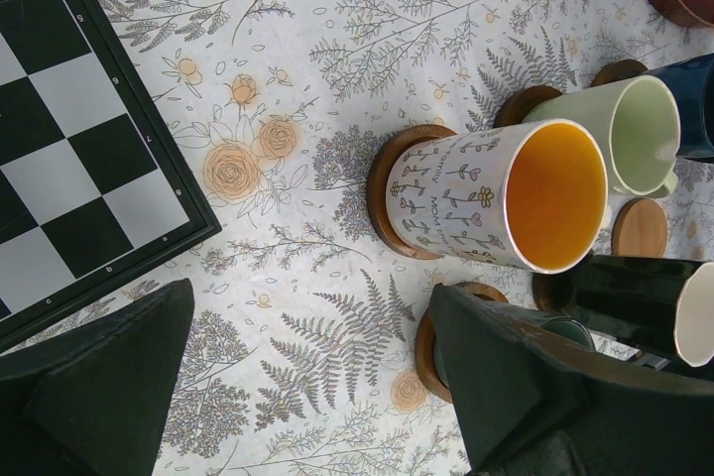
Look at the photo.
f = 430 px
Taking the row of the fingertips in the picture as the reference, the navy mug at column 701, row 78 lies above it.
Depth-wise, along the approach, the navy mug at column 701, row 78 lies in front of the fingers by 24.5 cm.
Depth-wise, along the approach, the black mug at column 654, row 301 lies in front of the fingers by 9.5 cm.
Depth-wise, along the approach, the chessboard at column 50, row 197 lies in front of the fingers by 8.6 cm.
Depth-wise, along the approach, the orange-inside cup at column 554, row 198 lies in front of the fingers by 11.8 cm.
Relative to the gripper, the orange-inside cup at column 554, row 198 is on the right.
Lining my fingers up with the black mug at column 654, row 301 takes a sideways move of 26.4 cm right.
